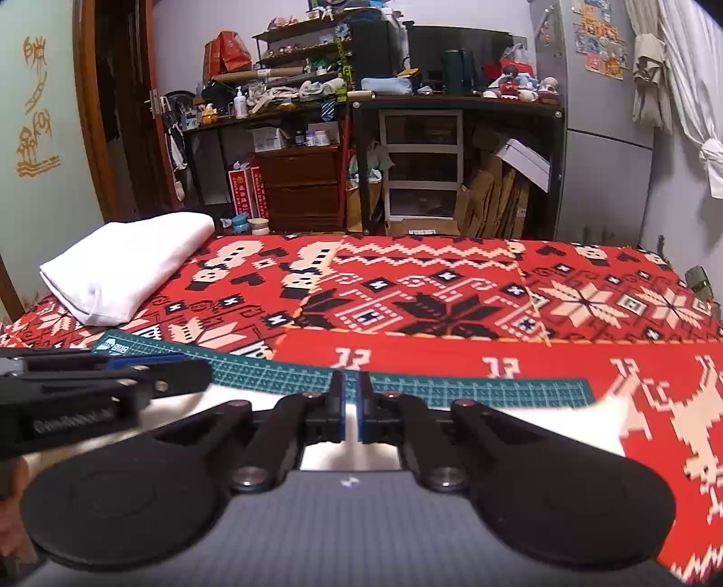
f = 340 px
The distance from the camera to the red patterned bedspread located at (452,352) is 245 mm.
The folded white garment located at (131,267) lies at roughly 369 mm from the camera.
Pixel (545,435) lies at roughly 62 mm from the camera.
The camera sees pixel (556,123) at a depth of 1126 mm.
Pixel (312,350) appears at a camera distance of 265 mm.
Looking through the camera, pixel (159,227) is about 460 mm away.
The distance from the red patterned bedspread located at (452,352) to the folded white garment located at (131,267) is 389 mm.
